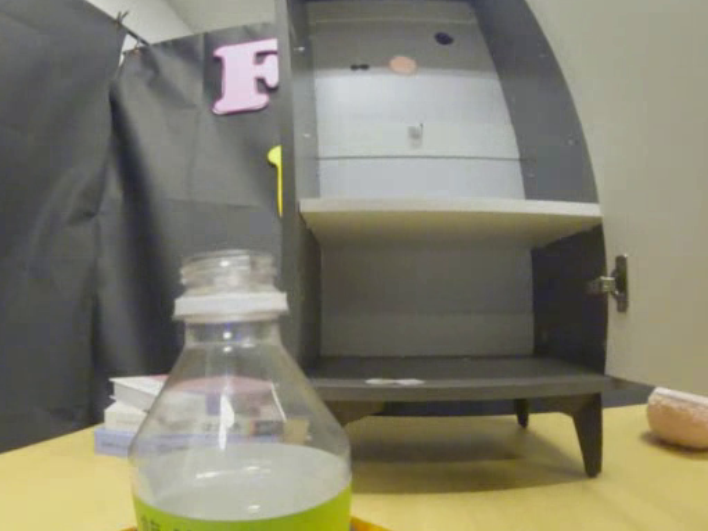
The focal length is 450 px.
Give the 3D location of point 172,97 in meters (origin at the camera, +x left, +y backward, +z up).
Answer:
(0.536, -1.230, 0.620)

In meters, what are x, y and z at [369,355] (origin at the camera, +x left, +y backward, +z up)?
(-0.030, -0.732, -0.169)

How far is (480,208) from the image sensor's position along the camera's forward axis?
0.476 metres

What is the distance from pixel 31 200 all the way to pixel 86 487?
2.764 ft

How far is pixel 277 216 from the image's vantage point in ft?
3.687

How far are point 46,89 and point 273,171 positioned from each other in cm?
70.3

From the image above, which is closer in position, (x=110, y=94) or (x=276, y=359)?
(x=276, y=359)

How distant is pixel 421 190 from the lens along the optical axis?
2.559 ft

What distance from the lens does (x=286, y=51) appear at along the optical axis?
0.497m

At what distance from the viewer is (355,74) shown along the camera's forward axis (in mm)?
819

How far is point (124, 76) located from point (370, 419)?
1390 millimetres

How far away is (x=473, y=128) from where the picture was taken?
798 mm

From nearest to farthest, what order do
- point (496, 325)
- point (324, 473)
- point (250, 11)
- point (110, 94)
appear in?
point (324, 473)
point (496, 325)
point (110, 94)
point (250, 11)

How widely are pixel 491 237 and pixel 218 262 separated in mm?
569

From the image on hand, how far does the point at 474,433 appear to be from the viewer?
704mm

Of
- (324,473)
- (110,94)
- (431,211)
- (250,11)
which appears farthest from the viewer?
(250,11)

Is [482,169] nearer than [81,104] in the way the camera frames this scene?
Yes

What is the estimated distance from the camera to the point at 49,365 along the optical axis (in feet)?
2.772

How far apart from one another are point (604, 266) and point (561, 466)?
304 mm

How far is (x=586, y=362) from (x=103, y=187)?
1235mm

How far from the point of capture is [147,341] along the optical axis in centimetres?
103.3

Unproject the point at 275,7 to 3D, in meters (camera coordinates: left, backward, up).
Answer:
(0.078, -0.512, 0.405)

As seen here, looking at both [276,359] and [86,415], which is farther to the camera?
[86,415]
